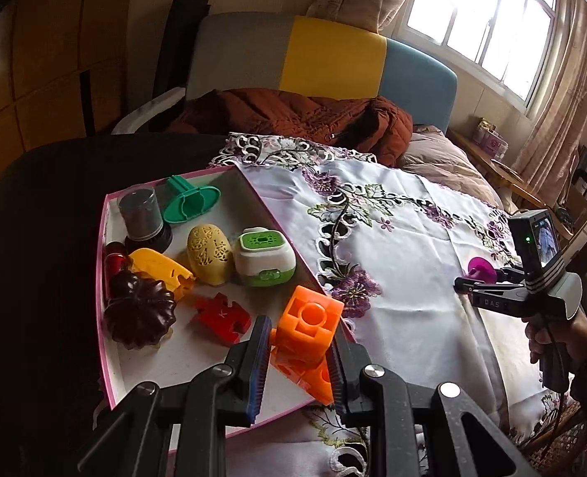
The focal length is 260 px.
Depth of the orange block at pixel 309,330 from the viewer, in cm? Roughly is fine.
approx. 9 cm

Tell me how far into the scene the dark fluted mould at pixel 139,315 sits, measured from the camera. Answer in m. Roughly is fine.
approx. 0.16 m

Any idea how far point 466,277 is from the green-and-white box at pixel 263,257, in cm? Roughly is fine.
approx. 29 cm

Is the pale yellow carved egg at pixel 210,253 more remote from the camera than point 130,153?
no

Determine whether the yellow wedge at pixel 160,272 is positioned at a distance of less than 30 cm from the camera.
yes

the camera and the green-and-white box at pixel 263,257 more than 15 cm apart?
yes

